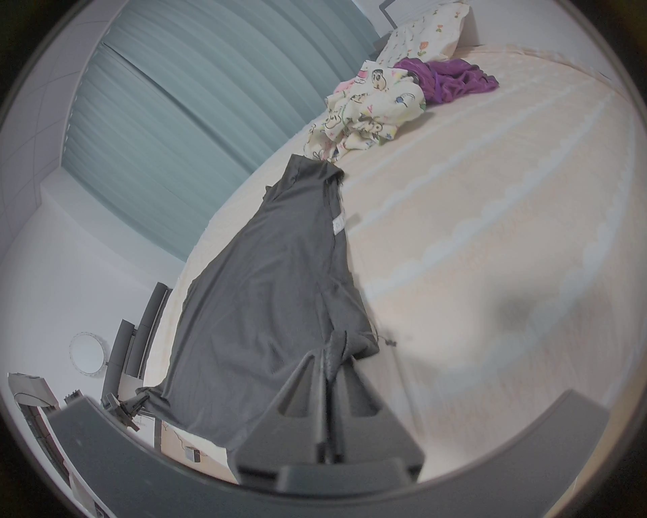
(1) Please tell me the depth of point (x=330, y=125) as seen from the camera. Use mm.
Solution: 256
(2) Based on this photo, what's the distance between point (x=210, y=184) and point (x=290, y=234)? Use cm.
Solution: 178.0
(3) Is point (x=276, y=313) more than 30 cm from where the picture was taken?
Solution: No
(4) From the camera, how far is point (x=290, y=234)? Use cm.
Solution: 24.7
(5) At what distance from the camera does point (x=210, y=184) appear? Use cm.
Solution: 147.7
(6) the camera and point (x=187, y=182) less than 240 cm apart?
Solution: Yes
